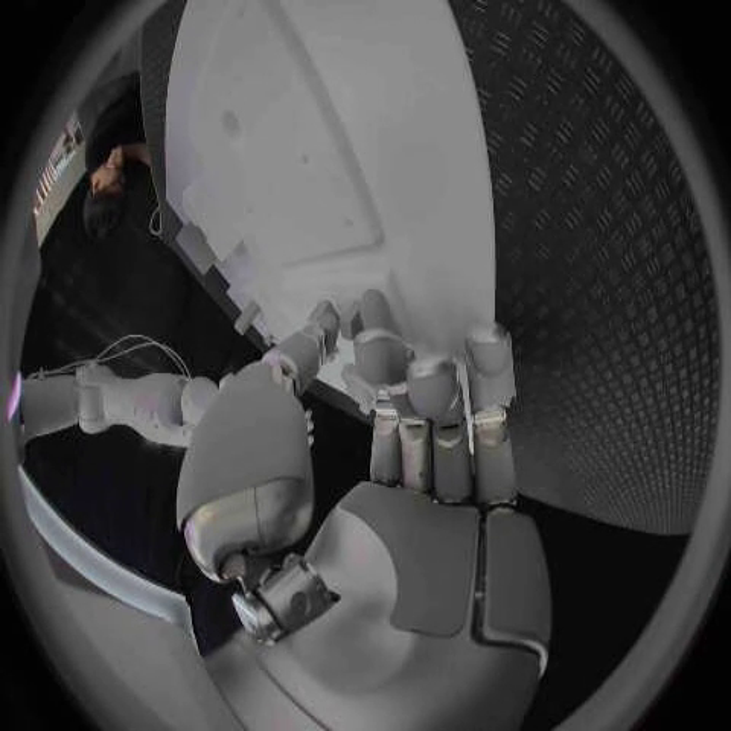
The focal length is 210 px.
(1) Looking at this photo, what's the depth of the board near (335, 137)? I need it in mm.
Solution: Approximately 60 millimeters
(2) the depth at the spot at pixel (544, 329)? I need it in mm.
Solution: Approximately 78 millimeters
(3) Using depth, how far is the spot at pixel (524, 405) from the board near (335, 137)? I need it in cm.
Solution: Approximately 16.7 centimeters
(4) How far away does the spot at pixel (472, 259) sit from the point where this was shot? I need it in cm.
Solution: Approximately 7.6 centimeters
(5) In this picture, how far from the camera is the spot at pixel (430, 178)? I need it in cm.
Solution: Approximately 6.2 centimeters
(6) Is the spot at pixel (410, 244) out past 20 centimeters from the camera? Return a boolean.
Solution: False
